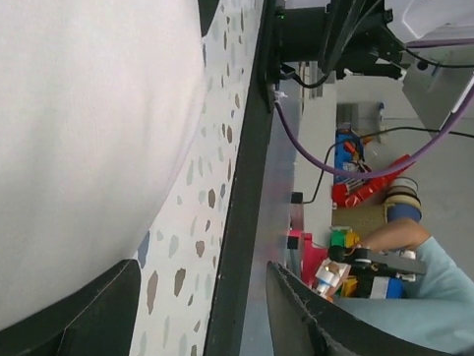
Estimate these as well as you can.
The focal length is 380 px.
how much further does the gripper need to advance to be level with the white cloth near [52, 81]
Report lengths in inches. Around 0.6 in
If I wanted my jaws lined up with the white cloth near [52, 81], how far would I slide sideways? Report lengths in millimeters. Left 39 mm
